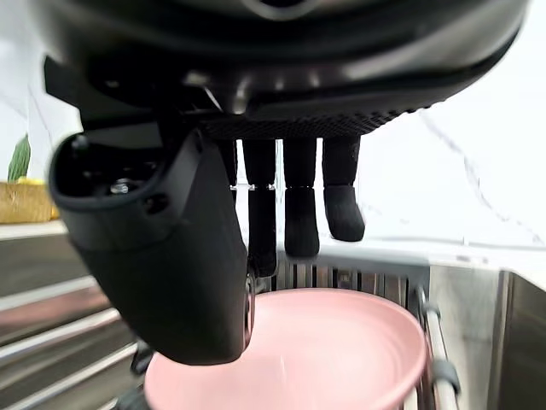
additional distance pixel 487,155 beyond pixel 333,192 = 23.9 cm.
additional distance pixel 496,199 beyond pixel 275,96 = 30.3 cm.
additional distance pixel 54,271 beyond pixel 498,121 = 13.4 cm.
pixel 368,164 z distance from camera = 43.3 cm.
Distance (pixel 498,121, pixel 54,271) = 79.4 cm.
